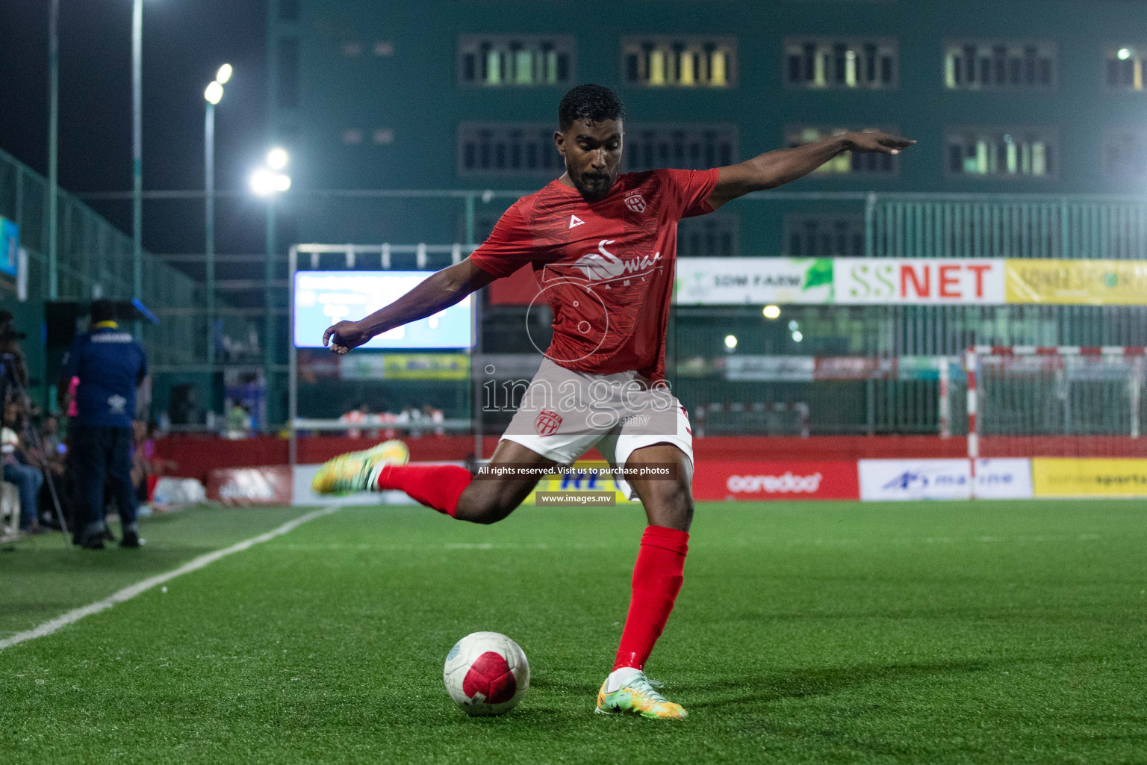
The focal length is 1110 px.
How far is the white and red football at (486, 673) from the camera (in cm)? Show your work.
Edge pixels: (443, 672), (529, 672)
Physical size ≈ 28.5 cm
Size in pixels = 529 - 443 = 86 px
Distance = focal length × physical size / size in pixels = 1110 × 28.5 / 86 = 367.8 cm
